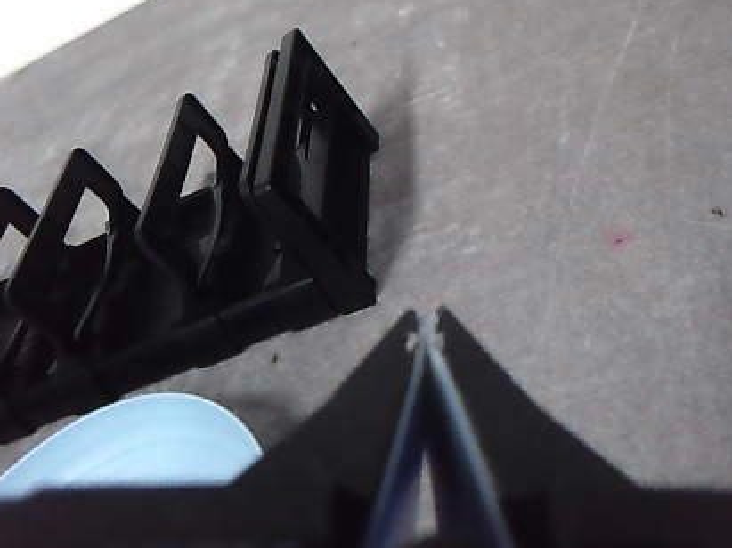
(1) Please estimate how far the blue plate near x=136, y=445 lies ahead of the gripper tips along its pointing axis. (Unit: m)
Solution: 0.165 m
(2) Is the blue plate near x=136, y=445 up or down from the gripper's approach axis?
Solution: down
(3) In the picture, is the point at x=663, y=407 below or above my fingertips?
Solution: below
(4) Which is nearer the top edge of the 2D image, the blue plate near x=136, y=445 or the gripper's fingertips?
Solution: the gripper's fingertips
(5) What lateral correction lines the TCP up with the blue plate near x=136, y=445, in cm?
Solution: left 12.4 cm
